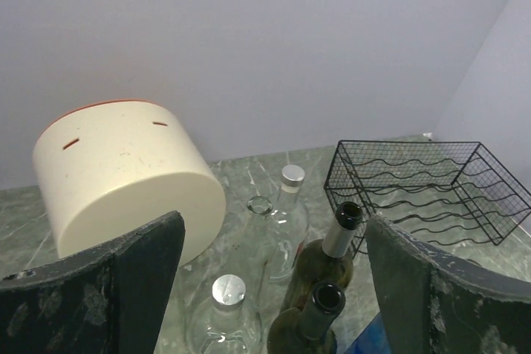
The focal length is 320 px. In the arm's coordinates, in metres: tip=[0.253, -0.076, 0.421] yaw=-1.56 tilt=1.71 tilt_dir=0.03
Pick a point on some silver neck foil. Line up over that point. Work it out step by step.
Silver neck foil: at (335, 248)
Spot straight below the gripper: below the picture
Offset right in the picture ≈ 0.091 m
Offset up in the picture ≈ 0.114 m
Picture right, in the arm's axes = (cos(yaw), sin(yaw)) = (cos(-1.56), sin(-1.56)) = (0.011, -1.000)
Picture up, in the arm's axes = (-sin(yaw), cos(yaw)) = (1.000, 0.011)
Move = offset right × picture right + offset up × picture up = 0.091 × (0.011, -1.000) + 0.114 × (1.000, 0.011) = (0.115, -0.090) m
New position = tip + move = (0.253, -0.076) + (0.115, -0.090) = (0.368, -0.166) m
Length of the move = √(0.115² + (-0.090)²) = 0.146 m
Lined up already (within 0.02 m)? 0.146 ≥ 0.02, so no
